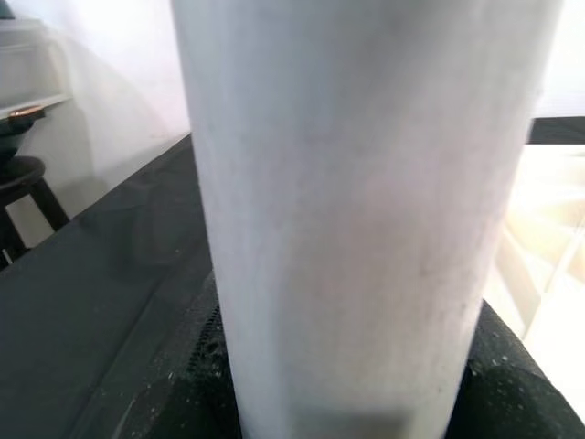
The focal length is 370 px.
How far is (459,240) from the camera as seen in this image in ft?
0.176

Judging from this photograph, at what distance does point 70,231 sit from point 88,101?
1.757 ft

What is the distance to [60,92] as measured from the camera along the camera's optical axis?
81.6cm

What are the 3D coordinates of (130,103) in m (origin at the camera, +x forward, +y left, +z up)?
(0.826, 0.363, 0.251)

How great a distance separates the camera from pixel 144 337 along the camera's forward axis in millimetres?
279

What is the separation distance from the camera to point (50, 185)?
0.901 meters

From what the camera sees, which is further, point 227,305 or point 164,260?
point 164,260

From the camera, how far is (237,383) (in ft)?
0.202

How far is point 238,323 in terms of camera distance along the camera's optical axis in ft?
0.192

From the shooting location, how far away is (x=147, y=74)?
79.5cm

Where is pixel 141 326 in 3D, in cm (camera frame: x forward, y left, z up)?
(28.9, 11.8, -8.6)

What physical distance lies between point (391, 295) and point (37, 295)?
0.372 meters

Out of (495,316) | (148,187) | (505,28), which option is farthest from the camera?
(148,187)

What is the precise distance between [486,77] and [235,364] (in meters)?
0.055

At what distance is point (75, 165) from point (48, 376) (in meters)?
0.792

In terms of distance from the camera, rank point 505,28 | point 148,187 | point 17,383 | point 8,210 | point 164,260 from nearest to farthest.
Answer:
point 505,28, point 17,383, point 164,260, point 148,187, point 8,210

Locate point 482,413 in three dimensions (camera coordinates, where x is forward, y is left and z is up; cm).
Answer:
(6.0, -3.1, -3.2)

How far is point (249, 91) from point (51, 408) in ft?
0.905

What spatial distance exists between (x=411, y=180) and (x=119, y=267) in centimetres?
36.0

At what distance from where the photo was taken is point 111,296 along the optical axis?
321 mm

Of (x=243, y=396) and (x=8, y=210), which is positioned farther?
(x=8, y=210)

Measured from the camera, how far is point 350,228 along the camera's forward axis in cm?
5.1

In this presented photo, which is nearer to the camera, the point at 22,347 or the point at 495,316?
the point at 495,316
